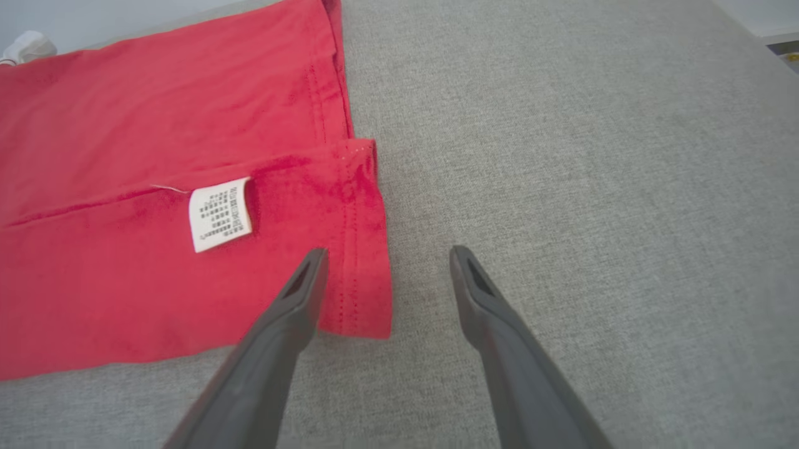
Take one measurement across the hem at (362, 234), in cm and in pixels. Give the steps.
Physical size ≈ 9.1 cm
Edges: (354, 336), (371, 140)
Size in the image = √((371 - 354)² + (336 - 140)²) = 197 px
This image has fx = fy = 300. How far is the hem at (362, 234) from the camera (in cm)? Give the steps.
Distance = focal length · physical size / size in the image = 300 · 9.1 / 197 = 13.9 cm
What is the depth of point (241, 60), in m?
0.192
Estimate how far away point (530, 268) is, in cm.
12.5
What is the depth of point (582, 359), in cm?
11.2
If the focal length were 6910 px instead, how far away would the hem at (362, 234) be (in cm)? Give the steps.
Distance = focal length · physical size / size in the image = 6910 · 9.1 / 197 = 319.2 cm
